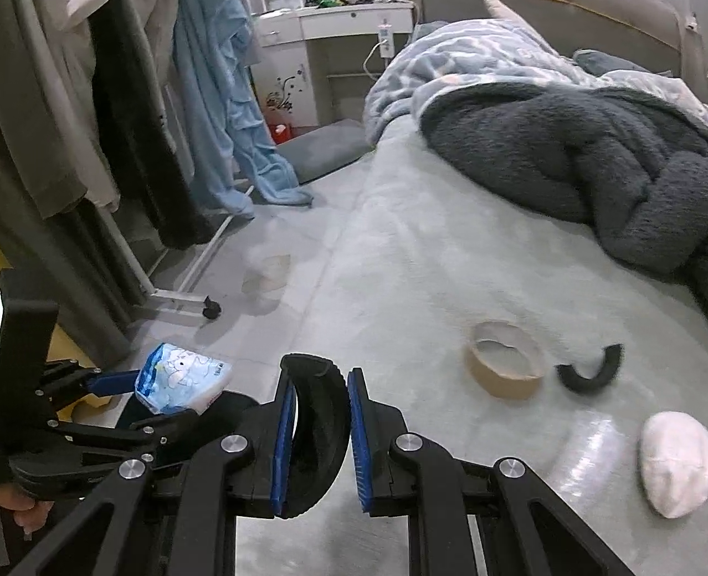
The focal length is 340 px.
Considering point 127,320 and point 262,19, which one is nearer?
point 127,320

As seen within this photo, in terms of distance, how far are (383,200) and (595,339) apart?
0.847 ft

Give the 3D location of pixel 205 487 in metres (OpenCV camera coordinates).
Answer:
(-0.030, 0.042, 0.058)

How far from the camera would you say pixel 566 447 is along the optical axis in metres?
0.16

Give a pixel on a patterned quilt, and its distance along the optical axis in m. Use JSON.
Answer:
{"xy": [467, 66], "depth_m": 0.503}

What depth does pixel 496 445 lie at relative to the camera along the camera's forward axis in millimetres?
168

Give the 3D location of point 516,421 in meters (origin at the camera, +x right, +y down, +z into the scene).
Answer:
(0.099, 0.079, 0.176)

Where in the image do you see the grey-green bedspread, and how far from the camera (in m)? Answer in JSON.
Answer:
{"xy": [433, 275], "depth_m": 0.268}

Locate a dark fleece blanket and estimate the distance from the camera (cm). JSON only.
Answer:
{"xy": [599, 164], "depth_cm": 24.3}

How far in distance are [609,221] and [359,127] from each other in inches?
53.45

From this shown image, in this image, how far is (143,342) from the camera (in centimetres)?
78.7

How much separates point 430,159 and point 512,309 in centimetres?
25.9

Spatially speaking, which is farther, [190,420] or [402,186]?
[402,186]

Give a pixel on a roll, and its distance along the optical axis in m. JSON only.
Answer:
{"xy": [478, 370], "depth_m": 0.196}

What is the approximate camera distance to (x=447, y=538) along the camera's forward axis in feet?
0.16

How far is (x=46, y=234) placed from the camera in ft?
1.53

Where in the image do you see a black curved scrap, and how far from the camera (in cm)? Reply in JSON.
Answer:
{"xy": [590, 381], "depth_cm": 17.5}

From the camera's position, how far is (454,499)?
59mm

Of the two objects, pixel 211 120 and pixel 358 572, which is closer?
pixel 358 572

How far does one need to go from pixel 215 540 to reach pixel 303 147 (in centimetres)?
143.1

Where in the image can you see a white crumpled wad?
(676, 461)

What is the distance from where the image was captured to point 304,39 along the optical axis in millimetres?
1190

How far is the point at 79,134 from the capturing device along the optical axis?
368mm
